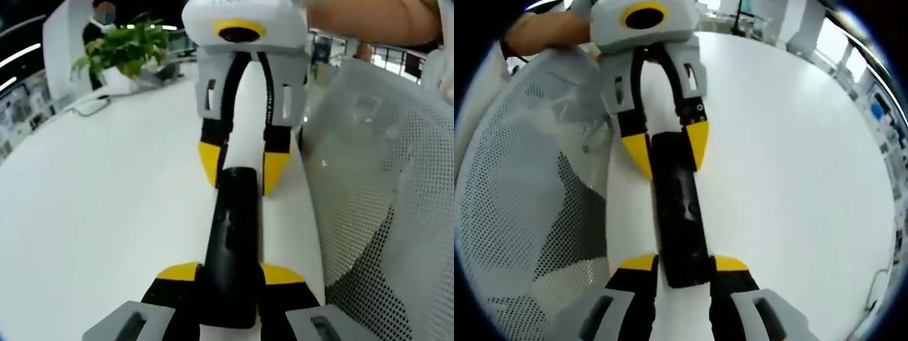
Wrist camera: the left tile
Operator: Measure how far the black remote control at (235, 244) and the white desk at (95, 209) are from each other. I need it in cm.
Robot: 16.5 centimeters
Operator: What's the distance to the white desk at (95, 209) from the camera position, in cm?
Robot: That's 16.6 centimeters.
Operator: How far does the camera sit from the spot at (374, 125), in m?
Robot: About 0.138 meters.
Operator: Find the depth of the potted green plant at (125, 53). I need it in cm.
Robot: About 45.4 centimeters from the camera.
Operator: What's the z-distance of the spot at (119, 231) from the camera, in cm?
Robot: Close to 14.7 centimeters.
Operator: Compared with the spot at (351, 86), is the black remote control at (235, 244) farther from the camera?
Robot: No
